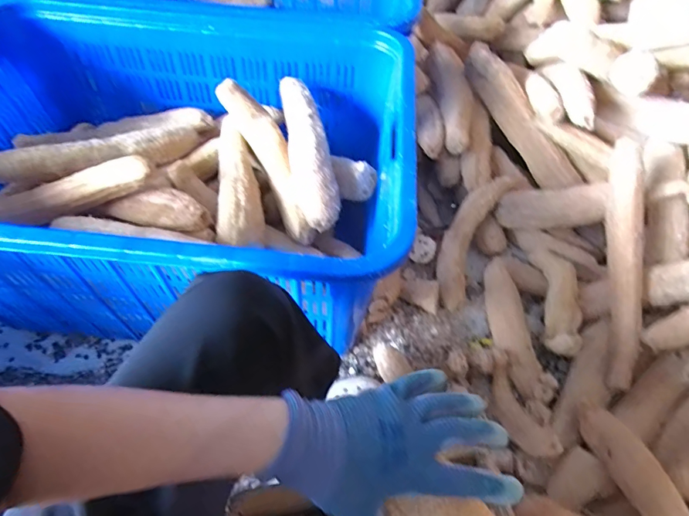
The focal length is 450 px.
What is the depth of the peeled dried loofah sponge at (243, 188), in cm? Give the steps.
Edges: (230, 115), (230, 245)
Real span ≈ 24.3 cm
Span in the image = 245 - 115 = 130 px
Depth = focal length * real span / span in the image = 450 * 24.3 / 130 = 84.1 cm
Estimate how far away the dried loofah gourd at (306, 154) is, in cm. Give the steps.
Edges: (289, 76), (324, 231)
Real span ≈ 28.7 cm
Span in the image = sqrt((324 - 289)^2 + (231 - 76)^2) = 159 px
Depth = focal length * real span / span in the image = 450 * 28.7 / 159 = 81.2 cm
